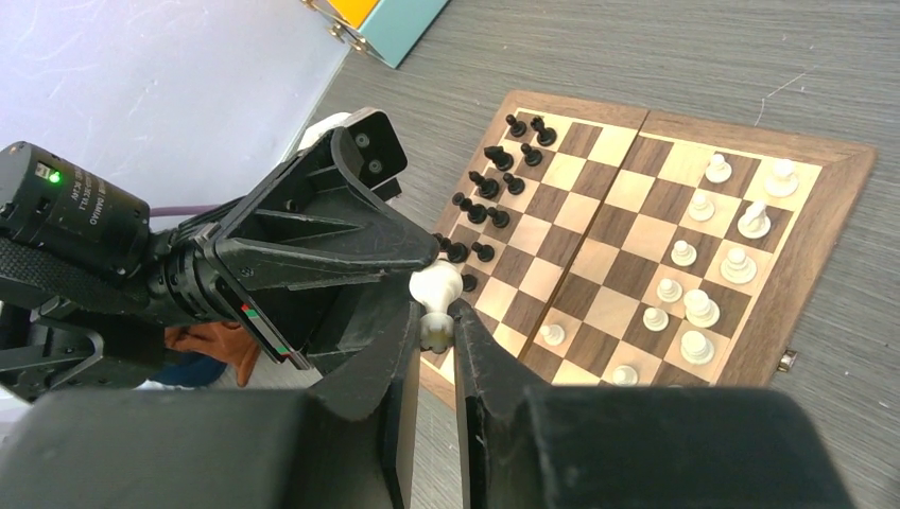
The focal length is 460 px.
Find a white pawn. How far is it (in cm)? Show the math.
Position in the image: (782, 182)
Opposite edges: (775, 197), (792, 162)
Size in the image = √((792 − 775)² + (197 − 162)²) = 39 px
Real size ≈ 2.5 cm
Distance = focal length × real size / size in the image = 460 × 2.5 / 39 = 29.5 cm
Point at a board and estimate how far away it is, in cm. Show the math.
Position in the image: (576, 269)
Opposite edges: (439, 220), (814, 281)
Size in the image = √((814 − 439)² + (281 − 220)²) = 380 px
Real size ≈ 29.5 cm
Distance = focal length × real size / size in the image = 460 × 29.5 / 380 = 35.7 cm
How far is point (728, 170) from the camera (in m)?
0.318
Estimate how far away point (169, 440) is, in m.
0.032
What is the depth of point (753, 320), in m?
0.284
